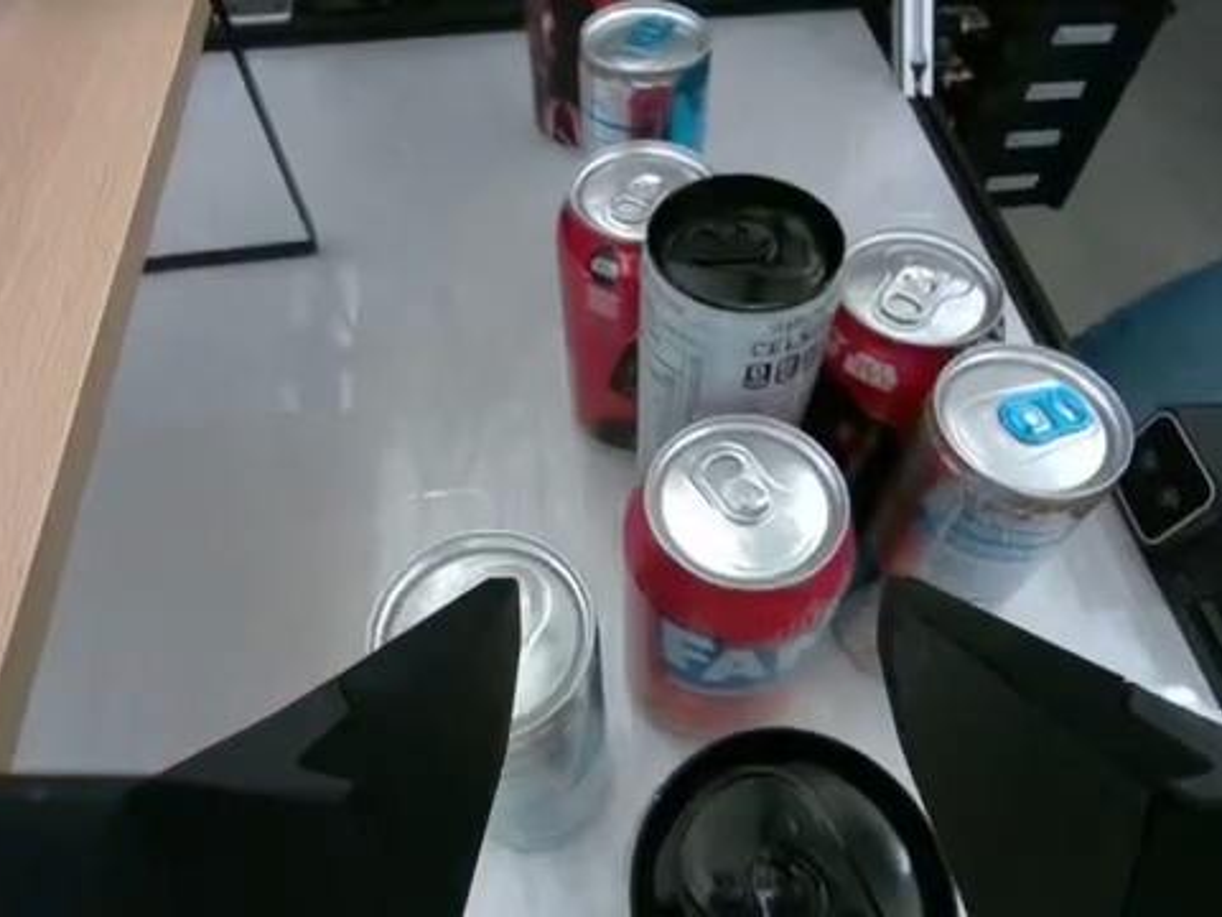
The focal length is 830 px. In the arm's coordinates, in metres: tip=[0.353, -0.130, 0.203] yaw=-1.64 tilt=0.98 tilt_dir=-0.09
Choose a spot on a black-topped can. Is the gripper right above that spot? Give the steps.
Black-topped can: pixel (777, 821)
Where the gripper would land: (641, 887)
Gap right in the image ≈ 0.018 m
Gap up in the image ≈ -0.014 m (as if seen from straight overhead; perspective puts the point's pixel above the landing spot)
Image right, in the arm's axes = (cos(yaw), sin(yaw)) = (cos(-1.64), sin(-1.64)) = (-0.069, -0.998)
Image up, in the arm's axes = (-sin(yaw), cos(yaw)) = (0.998, -0.069)
Move = gap right · image right + gap up · image up = 0.018 · (-0.069, -0.998) + (-0.014) · (0.998, -0.069) = (-0.015, -0.017) m
New position = tip + move = (0.353, -0.130) + (-0.015, -0.017) = (0.338, -0.147) m
Length of the move = √((-0.015)² + (-0.017)²) = 0.023 m
Lined up (within 0.02 m)? 0.023 ≥ 0.02, so no
